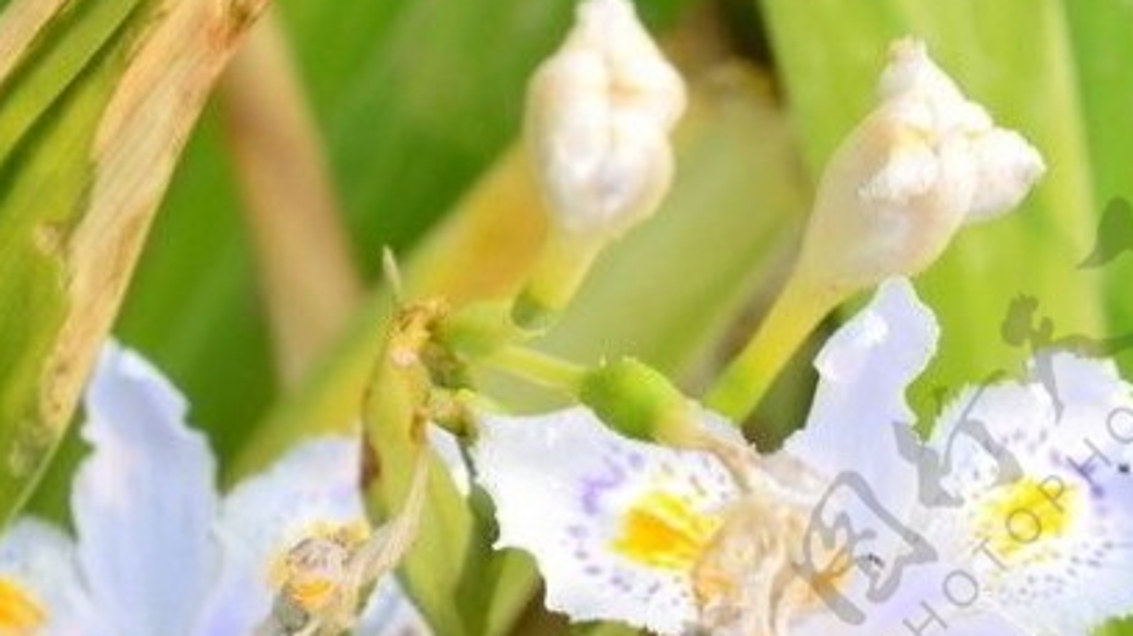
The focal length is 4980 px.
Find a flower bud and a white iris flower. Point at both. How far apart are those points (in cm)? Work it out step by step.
Flower bud: at (912, 179), depth: about 34.2 cm
White iris flower: at (870, 629), depth: about 34.9 cm
Offset in the image plane: about 3.1 cm
Depth offset = 34.9 - 34.2 = 0.7 cm
Distance = sqrt(offset in the image plane^2 + depth offset^2) = sqrt(3.1^2 + 0.7^2) = 3.2 cm
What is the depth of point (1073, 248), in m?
0.372
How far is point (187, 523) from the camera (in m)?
0.368
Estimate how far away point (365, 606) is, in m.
0.354
